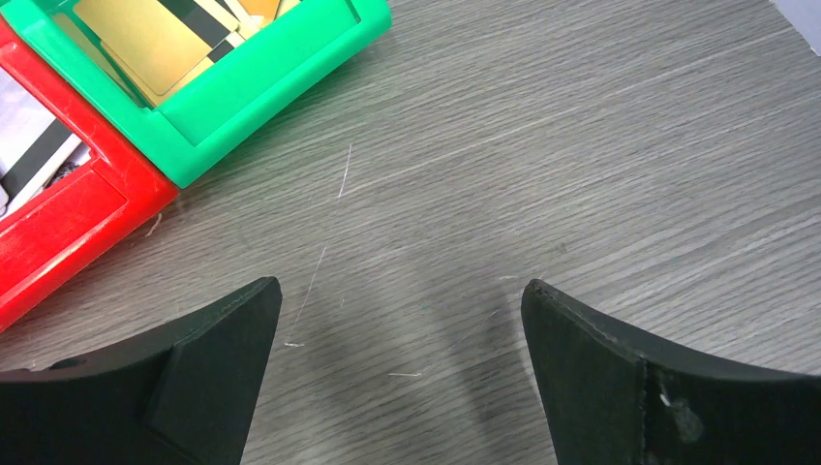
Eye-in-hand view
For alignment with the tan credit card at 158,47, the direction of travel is left.
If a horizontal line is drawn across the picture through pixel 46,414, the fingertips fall above it.
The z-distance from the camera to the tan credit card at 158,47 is 20.7 cm.
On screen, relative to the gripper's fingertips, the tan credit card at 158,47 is higher.
